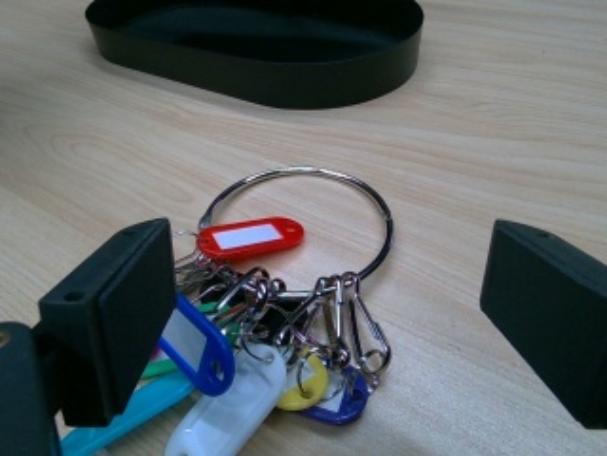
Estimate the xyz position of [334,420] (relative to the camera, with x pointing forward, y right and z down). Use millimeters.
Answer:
(124, 9, 58)

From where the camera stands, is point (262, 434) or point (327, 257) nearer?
point (262, 434)

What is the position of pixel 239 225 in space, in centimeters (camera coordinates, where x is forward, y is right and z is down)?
(17.8, -2.8, -0.1)

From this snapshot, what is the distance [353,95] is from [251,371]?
0.626 feet

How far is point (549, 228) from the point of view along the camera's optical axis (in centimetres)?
18.1

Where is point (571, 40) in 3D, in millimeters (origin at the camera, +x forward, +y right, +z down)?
(313, 202, -141)

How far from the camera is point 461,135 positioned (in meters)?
0.234

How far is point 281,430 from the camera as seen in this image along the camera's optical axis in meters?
0.127

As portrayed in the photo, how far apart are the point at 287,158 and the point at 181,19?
252 mm

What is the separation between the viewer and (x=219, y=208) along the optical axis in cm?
20.2

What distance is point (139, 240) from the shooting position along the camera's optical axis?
8.5 cm

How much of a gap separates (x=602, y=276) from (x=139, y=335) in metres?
0.085

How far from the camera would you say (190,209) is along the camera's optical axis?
202mm

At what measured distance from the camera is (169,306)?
9.5cm

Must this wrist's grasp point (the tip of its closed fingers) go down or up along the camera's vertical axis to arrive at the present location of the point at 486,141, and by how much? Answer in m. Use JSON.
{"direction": "up", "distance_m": 0.056}

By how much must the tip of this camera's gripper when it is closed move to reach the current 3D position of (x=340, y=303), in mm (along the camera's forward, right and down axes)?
(35, 7, 18)

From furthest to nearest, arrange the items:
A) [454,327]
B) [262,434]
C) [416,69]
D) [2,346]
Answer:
[416,69] > [454,327] > [262,434] > [2,346]

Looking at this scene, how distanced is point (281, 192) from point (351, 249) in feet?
0.168

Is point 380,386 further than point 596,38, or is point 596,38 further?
point 596,38

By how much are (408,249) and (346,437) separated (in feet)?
0.267

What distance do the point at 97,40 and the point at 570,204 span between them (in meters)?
0.352

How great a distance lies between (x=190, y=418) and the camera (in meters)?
0.119

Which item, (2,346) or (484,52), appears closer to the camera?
(2,346)

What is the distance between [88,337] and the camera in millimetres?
64

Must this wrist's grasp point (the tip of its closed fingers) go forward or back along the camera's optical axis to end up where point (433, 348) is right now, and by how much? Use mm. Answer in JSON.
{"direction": "forward", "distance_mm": 31}

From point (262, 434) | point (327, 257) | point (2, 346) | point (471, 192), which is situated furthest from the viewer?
point (471, 192)

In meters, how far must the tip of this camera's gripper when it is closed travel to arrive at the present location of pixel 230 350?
0.038
